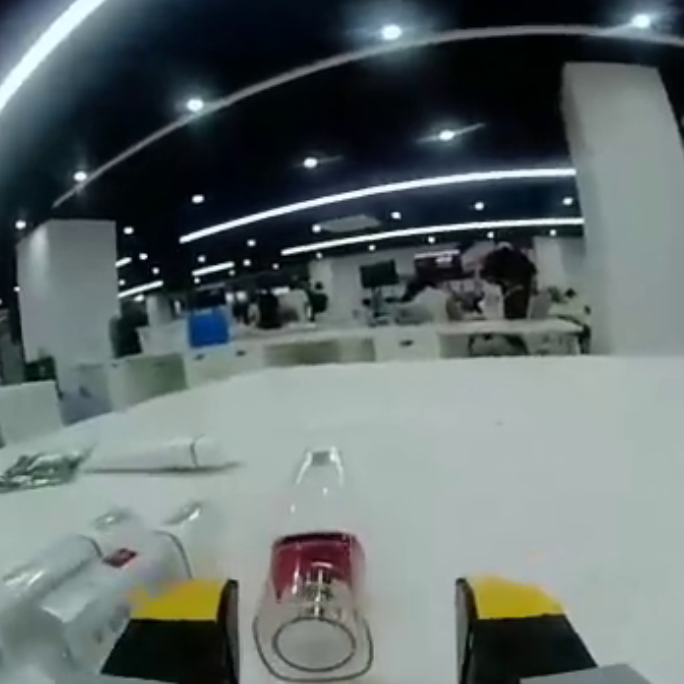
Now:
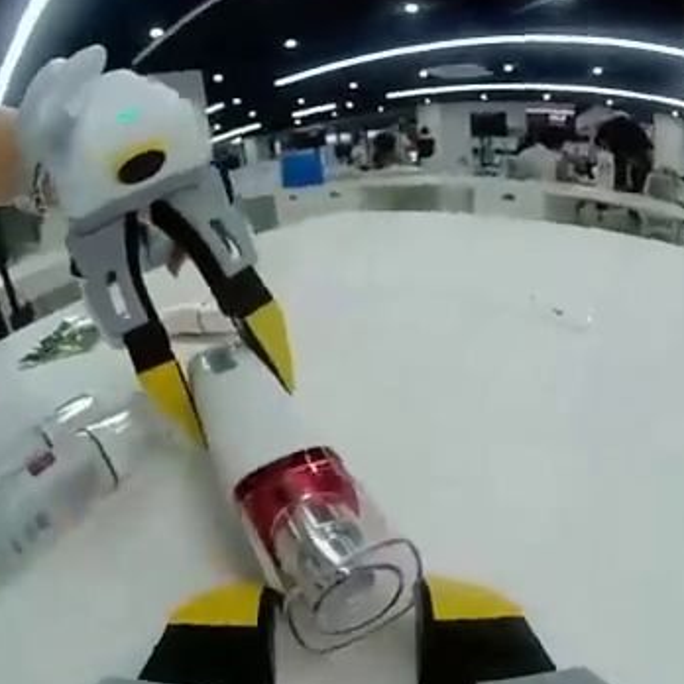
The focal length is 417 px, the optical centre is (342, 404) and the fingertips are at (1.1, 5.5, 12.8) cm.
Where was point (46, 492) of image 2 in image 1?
[124, 584]
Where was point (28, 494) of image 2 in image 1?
[110, 586]
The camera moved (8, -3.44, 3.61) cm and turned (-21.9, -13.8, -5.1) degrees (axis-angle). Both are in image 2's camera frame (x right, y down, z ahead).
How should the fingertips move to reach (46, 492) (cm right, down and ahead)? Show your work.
Same point in image 1: (124, 584)
Lens distortion: too large to triangulate
Estimated depth ≈ 15.1 cm
Right of the camera ≈ -13.5 cm
Down from the camera ≈ 4.0 cm
From the fingertips = (right, down, depth) − fingertips = (-13.5, 4.0, 15.1) − (1.1, 5.5, 12.8) = (-14.6, -1.5, 2.3) cm
Between the fingers? no
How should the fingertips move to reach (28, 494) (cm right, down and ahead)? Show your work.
Same point in image 1: (110, 586)
Lens distortion: too large to triangulate
Estimated depth ≈ 14.6 cm
Right of the camera ≈ -14.2 cm
Down from the camera ≈ 4.1 cm
From the fingertips = (right, down, depth) − fingertips = (-14.2, 4.1, 14.6) − (1.1, 5.5, 12.8) = (-15.3, -1.4, 1.8) cm
Between the fingers? no
